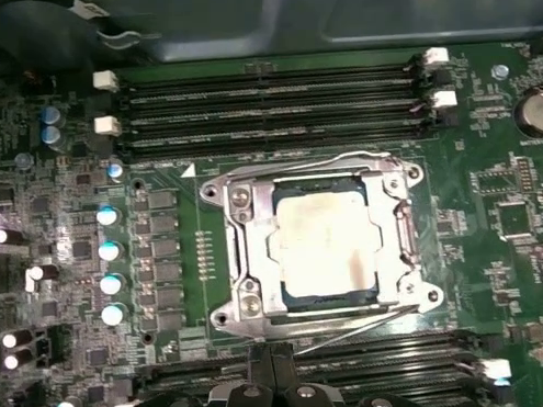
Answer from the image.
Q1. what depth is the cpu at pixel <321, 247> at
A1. about 0.191 m

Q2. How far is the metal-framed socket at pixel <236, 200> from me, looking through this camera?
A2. about 0.192 m

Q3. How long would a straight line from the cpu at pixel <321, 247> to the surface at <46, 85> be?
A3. about 0.147 m

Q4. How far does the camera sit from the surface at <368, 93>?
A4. about 0.207 m

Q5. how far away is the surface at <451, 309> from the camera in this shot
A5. about 0.201 m

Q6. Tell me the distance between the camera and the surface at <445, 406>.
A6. about 0.185 m

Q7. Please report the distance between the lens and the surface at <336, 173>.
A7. about 0.198 m

